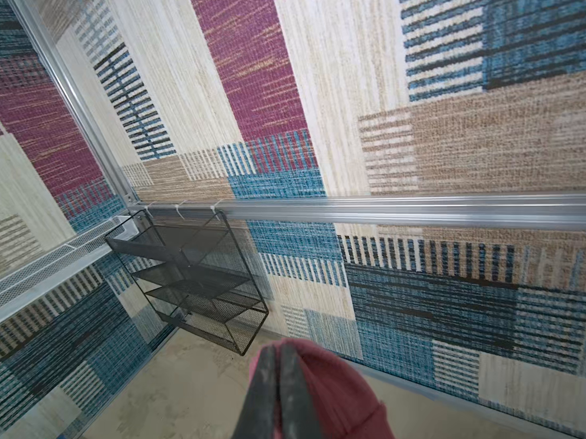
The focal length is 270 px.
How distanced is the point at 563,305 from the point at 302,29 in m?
0.476

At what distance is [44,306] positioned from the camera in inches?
25.06

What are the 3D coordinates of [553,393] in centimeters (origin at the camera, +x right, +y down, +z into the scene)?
(39.7, 24.8, 44.8)

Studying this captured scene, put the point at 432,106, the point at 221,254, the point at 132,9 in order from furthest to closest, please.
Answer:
the point at 221,254 > the point at 132,9 > the point at 432,106

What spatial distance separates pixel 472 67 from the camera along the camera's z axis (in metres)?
0.285

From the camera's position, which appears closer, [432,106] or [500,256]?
[432,106]

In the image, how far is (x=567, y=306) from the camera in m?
0.377

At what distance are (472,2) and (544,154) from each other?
0.165 m

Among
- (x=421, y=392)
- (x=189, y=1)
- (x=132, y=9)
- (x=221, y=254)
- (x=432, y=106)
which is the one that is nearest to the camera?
(x=432, y=106)

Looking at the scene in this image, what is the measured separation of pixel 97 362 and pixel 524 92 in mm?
1038

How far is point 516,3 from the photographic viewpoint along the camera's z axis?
24.8 centimetres

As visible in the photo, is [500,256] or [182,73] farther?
[182,73]

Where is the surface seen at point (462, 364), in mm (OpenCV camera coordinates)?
(299, 240, 506)

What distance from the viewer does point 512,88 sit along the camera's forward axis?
0.281 metres

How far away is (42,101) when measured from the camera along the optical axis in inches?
24.05

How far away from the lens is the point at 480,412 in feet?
1.654

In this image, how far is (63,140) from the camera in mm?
649

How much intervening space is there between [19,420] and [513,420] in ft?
3.368

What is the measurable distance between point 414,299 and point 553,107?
0.319 meters

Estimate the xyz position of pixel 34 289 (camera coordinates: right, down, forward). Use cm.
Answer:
(-58.5, 14.8, 57.6)

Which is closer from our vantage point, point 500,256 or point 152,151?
point 500,256

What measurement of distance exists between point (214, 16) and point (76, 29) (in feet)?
1.280

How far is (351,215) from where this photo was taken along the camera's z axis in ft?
1.359
